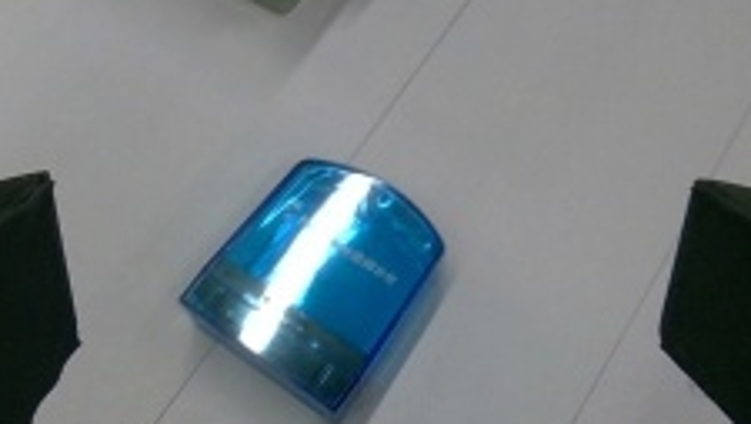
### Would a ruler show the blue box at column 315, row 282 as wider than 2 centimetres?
Yes.

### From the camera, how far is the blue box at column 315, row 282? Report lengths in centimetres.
18.8 centimetres.

